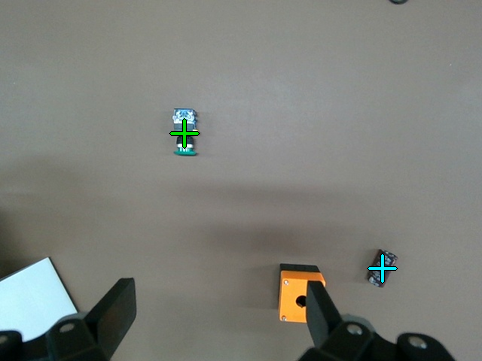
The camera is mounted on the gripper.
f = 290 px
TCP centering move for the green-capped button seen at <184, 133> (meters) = 0.086 left; 0.103 up
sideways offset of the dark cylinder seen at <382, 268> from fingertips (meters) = 0.260 right
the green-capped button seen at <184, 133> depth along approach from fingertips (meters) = 0.350
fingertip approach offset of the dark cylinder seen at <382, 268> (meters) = 0.333
